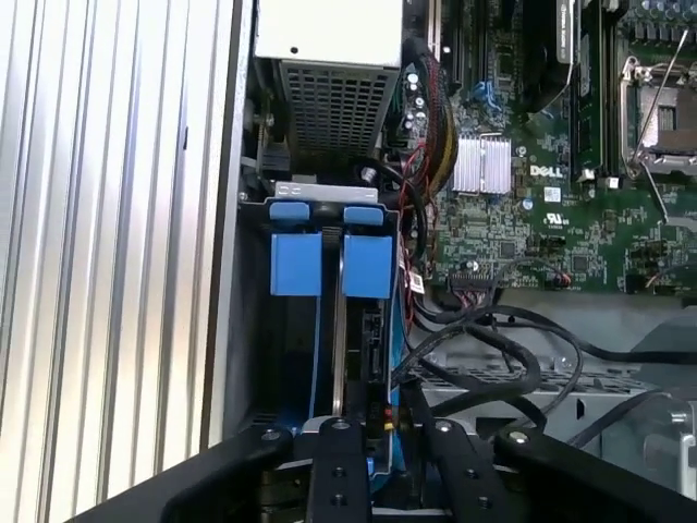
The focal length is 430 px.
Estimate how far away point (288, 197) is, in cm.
18.4
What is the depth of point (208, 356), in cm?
16.5
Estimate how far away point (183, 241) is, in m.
0.327
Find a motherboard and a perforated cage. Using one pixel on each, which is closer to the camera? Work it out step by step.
Motherboard: pixel (577, 207), depth ≈ 33.5 cm
Perforated cage: pixel (340, 104), depth ≈ 21.5 cm
Compare the depths: 21.5 < 33.5
Closer to the camera: perforated cage
